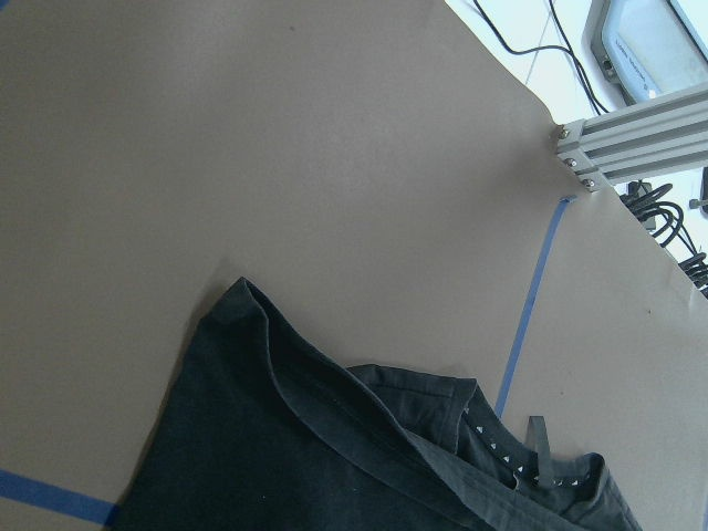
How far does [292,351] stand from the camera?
291 mm

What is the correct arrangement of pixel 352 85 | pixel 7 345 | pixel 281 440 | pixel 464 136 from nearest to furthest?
pixel 7 345 → pixel 281 440 → pixel 352 85 → pixel 464 136

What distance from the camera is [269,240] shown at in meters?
0.300

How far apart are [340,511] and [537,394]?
0.206 metres

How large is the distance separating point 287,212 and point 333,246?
37mm

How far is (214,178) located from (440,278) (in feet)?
0.581

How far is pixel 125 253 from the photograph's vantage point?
255mm

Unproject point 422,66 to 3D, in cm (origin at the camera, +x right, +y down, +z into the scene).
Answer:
(5.0, -14.9, 38.0)

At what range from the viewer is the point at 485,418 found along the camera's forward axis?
390mm

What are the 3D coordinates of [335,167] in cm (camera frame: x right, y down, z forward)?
(-1.2, -6.5, 33.0)

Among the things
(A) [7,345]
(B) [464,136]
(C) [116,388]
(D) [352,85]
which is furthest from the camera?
(B) [464,136]

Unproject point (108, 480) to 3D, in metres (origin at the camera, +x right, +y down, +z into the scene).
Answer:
(-0.117, 0.101, 0.244)

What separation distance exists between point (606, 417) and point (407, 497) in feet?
0.821

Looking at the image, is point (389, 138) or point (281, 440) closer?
point (281, 440)

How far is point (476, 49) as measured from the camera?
1.361 feet

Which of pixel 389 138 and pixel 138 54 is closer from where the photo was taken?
pixel 138 54

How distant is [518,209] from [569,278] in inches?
3.53

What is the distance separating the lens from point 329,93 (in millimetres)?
332

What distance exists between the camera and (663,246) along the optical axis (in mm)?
612

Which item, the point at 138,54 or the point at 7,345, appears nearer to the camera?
the point at 7,345

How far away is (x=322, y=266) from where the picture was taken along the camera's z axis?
319 millimetres

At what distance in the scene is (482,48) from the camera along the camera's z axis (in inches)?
16.54

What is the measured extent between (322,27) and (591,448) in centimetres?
42.1
